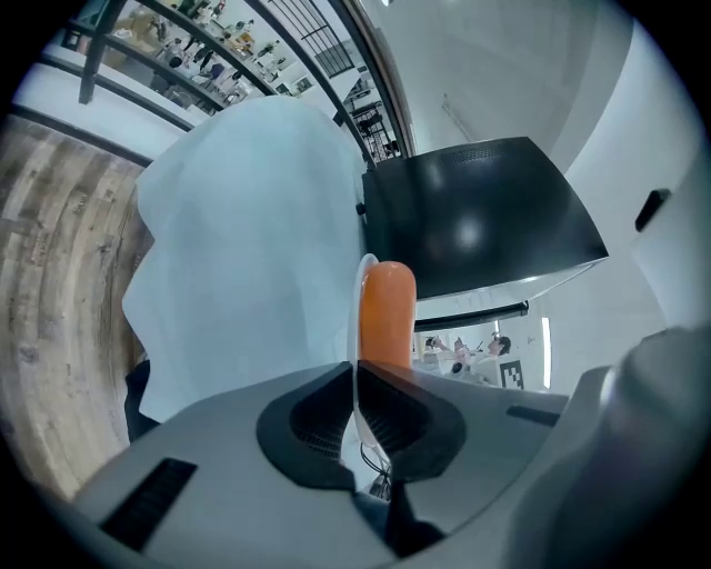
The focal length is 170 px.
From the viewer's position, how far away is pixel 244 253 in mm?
102

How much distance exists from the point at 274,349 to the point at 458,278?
267 millimetres

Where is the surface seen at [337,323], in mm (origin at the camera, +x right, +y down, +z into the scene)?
(-18, 52, 193)

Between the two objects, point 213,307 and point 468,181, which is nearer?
point 213,307

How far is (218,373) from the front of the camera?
6.8 centimetres

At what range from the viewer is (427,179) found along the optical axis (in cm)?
30.2

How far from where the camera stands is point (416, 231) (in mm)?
293

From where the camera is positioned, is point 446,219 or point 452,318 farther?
point 452,318

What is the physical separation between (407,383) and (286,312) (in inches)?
3.87

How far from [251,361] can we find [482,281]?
0.302m

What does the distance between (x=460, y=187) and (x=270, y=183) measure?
32.6 cm

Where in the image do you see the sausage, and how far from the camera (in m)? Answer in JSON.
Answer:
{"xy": [388, 317], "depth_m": 0.124}

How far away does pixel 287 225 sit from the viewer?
144 millimetres

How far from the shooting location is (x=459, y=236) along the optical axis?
0.256 metres

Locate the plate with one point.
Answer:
(358, 312)

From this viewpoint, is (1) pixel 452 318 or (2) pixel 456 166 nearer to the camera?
(2) pixel 456 166

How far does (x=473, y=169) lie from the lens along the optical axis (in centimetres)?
25.9

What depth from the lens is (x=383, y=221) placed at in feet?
1.070

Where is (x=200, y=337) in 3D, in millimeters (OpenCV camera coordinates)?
(-78, 30, 66)
